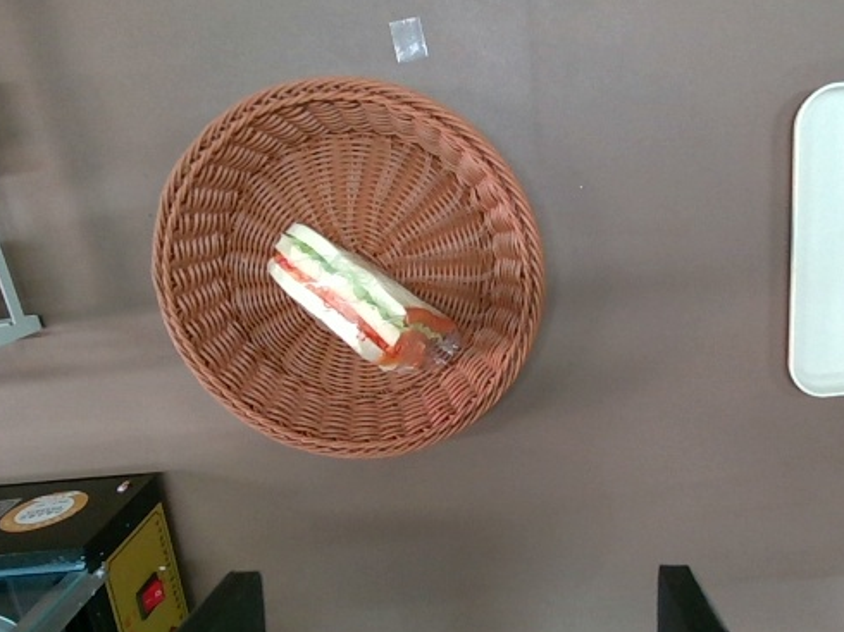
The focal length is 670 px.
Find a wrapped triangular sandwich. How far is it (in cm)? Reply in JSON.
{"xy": [362, 298], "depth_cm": 46.4}
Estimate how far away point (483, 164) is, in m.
0.484
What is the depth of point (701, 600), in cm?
12.8
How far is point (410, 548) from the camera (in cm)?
63.0
